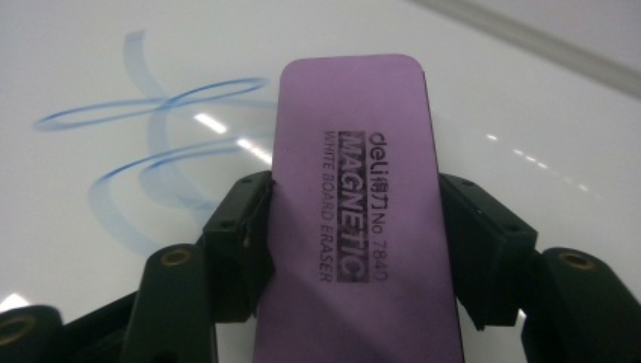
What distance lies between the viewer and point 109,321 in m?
0.06

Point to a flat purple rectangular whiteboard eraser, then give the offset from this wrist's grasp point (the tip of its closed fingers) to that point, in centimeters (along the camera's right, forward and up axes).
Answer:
(356, 204), offset (0.0, -2.9, 0.1)

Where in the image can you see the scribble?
[151,152]

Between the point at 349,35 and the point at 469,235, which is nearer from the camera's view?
the point at 469,235

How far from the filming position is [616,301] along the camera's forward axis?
5.4cm

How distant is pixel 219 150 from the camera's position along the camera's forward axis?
0.14 metres

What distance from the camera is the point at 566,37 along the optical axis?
186mm

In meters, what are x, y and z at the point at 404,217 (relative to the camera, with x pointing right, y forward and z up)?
(0.021, 0.081, -0.009)

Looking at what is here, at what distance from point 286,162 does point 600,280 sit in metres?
0.07

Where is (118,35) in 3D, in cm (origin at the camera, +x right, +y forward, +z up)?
(-9.7, 15.6, 7.0)

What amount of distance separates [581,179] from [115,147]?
0.643 ft

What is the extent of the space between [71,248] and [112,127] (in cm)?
5.0

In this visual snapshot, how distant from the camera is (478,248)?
0.07 m

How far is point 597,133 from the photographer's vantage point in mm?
151

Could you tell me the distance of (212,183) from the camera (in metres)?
0.13

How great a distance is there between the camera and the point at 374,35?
6.53 inches

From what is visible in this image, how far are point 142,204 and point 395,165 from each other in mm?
95

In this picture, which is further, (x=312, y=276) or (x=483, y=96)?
(x=483, y=96)

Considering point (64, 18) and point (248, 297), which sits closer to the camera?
point (248, 297)
